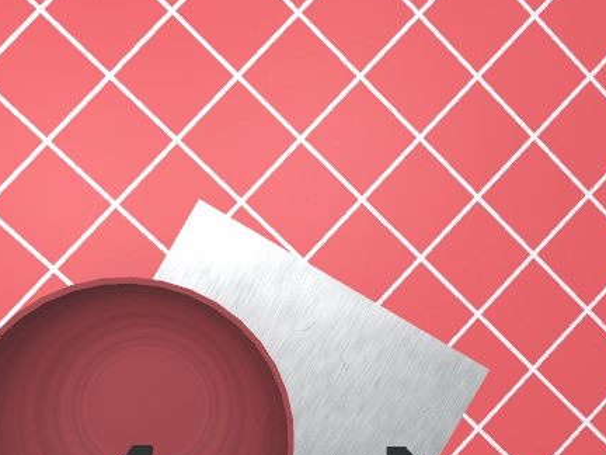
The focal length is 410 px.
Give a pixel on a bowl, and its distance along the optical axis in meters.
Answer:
(115, 396), 0.220 meters

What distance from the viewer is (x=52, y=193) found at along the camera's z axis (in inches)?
8.78

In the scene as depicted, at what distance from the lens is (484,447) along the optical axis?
26.4cm

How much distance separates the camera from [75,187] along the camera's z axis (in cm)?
22.5

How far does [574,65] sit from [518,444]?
0.798ft

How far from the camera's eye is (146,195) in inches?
9.15

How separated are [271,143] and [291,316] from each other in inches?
4.13

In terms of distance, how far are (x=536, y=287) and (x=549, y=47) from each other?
0.150m

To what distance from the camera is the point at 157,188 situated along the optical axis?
234mm

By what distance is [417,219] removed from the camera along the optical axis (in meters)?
0.261

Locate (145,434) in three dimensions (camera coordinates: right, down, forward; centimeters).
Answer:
(-9.4, 12.3, 22.2)

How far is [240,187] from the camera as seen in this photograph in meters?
0.243

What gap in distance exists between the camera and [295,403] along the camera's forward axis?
243mm

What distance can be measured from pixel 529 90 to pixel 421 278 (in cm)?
13.5

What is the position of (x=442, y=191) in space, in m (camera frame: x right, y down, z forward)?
(0.085, -0.021, 0.265)
